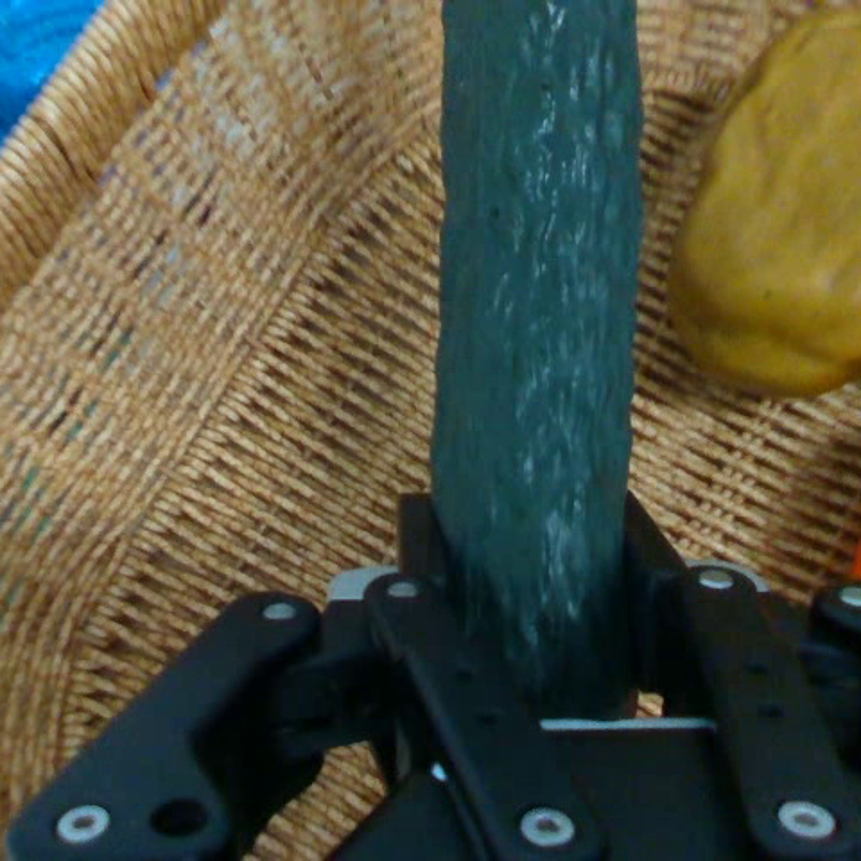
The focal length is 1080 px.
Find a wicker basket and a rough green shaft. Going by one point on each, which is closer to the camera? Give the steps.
Wicker basket: at (139, 404), depth ≈ 27.3 cm
Rough green shaft: at (542, 72), depth ≈ 15.6 cm
Depths: 15.6 < 27.3
Answer: rough green shaft
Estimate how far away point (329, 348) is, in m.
0.285
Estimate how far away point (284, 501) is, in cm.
27.3
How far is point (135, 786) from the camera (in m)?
0.107
